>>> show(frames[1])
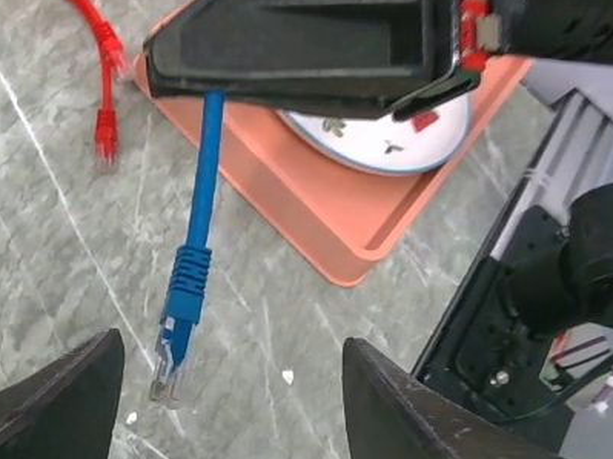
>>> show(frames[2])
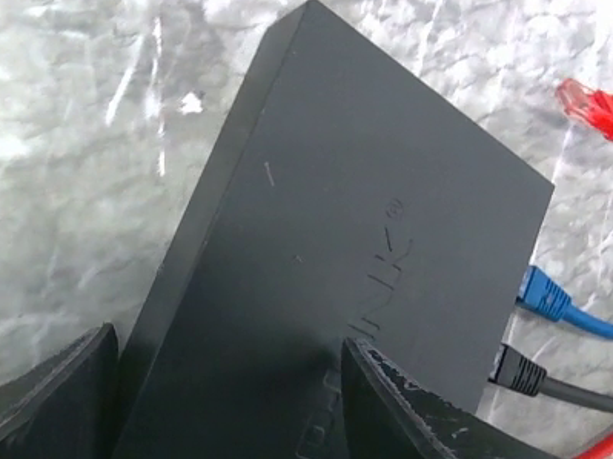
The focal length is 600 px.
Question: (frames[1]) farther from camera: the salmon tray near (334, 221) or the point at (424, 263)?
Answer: point at (424, 263)

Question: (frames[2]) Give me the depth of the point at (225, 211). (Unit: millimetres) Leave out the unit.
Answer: 139

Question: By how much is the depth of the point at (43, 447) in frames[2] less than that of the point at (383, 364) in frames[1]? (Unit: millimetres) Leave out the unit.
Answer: 29

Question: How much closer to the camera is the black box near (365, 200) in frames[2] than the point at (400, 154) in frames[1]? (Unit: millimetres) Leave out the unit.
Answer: 324

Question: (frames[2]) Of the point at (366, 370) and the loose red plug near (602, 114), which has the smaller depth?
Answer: point at (366, 370)

